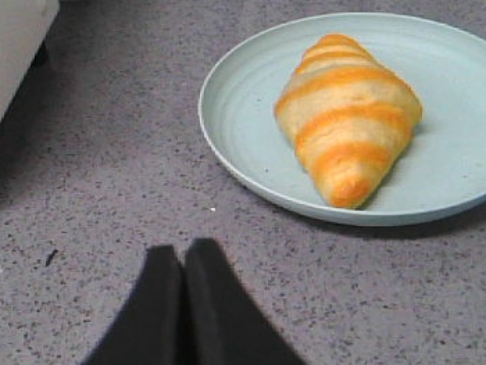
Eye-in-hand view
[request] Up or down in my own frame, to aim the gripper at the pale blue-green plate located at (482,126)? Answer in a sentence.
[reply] In the end effector's frame, pointing straight at the pale blue-green plate located at (482,126) requires the gripper to move down.
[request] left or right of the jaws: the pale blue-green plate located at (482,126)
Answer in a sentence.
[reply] Compared with the jaws, the pale blue-green plate located at (482,126) is off to the right.
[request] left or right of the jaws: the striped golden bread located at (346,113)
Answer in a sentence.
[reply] Compared with the jaws, the striped golden bread located at (346,113) is off to the right.
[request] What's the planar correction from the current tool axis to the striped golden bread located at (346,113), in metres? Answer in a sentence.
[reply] To line the gripper up with the striped golden bread located at (346,113) in its own frame, it should move 0.091 m to the right and 0.063 m down.
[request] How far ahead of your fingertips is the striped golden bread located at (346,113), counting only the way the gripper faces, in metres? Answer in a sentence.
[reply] Depth-wise, along the approach, the striped golden bread located at (346,113) lies in front of the fingers by 0.252 m.
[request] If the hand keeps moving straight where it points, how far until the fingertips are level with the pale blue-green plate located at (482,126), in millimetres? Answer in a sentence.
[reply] The approach depth from the fingertips to the pale blue-green plate located at (482,126) is about 278 mm.
